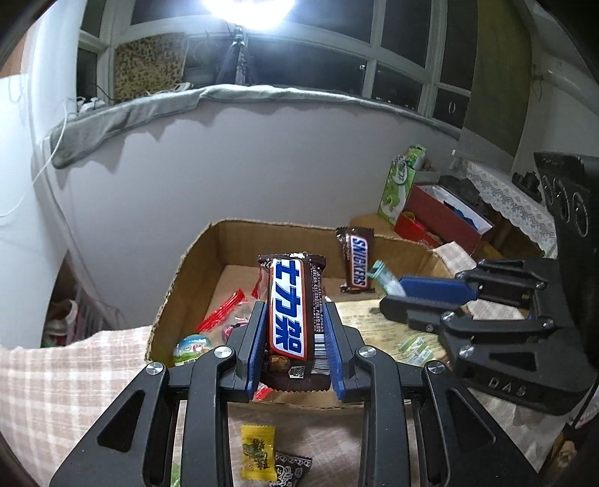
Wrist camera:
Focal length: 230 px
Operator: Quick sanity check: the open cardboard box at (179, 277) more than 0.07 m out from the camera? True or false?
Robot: true
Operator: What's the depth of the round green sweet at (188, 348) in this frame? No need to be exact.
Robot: roughly 16 cm
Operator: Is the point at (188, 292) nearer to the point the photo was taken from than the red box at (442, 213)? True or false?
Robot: true
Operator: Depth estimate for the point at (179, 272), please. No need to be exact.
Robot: roughly 17 cm
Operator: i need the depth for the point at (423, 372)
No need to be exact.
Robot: roughly 6 cm
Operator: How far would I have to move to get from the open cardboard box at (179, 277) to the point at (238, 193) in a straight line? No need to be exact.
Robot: roughly 45 cm
